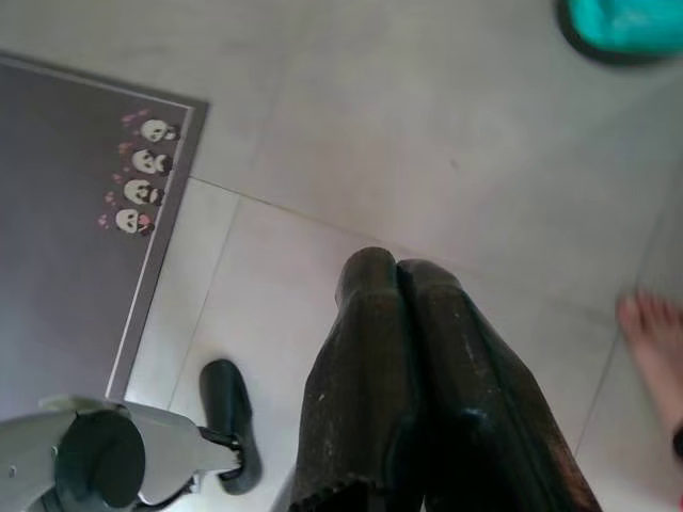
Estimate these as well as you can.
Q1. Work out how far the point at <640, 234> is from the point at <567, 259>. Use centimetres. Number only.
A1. 10.3

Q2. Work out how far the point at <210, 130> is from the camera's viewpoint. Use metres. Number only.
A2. 0.685

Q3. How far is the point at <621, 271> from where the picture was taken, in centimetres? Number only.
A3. 59.2

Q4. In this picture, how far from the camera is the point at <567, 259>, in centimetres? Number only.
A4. 60.4

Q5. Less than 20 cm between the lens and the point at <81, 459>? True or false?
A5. false

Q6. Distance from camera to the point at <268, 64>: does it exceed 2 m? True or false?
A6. false

